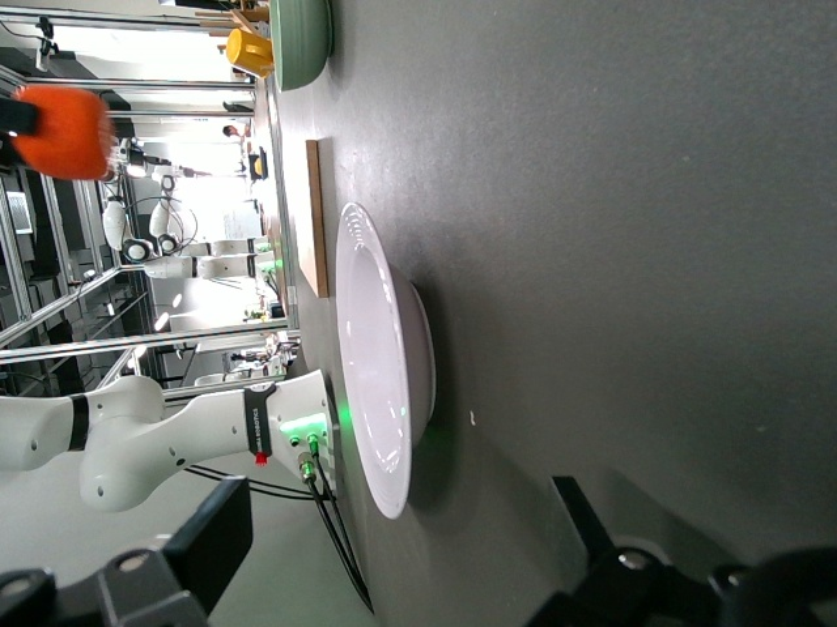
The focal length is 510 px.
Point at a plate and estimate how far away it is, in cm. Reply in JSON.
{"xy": [379, 380], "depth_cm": 41.1}
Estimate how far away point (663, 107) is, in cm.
12.7
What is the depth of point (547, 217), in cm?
18.3
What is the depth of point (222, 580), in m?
0.132
